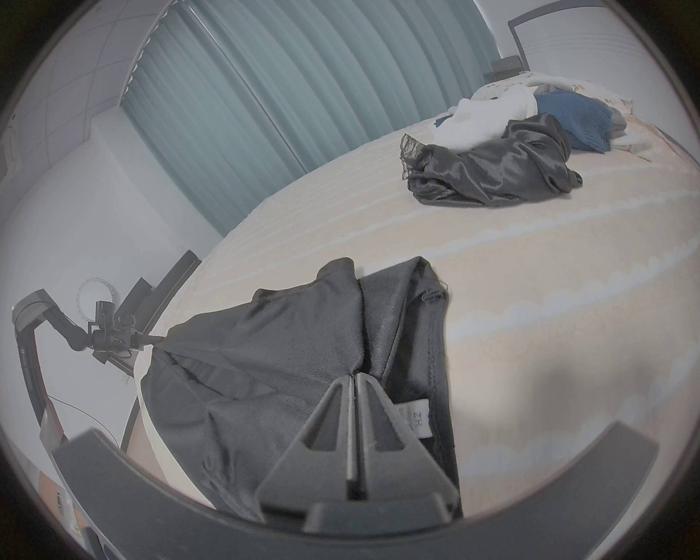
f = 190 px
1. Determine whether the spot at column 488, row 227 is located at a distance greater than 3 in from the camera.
Yes
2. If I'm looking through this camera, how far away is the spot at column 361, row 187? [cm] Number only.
37.2
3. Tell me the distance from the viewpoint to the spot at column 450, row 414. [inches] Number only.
3.0
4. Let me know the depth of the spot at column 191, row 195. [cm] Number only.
171.9
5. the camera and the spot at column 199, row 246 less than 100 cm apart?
No
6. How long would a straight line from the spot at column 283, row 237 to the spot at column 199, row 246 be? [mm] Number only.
2318
